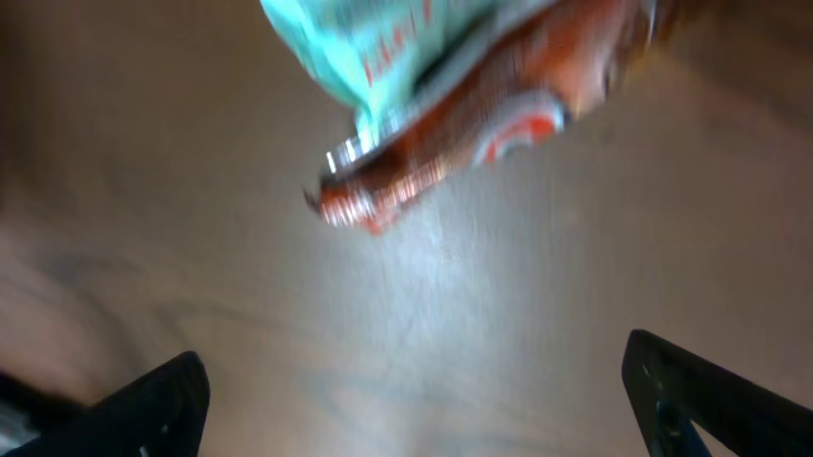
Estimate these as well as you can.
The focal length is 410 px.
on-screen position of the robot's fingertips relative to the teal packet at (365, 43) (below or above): Below.
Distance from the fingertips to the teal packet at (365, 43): 10.2 cm.
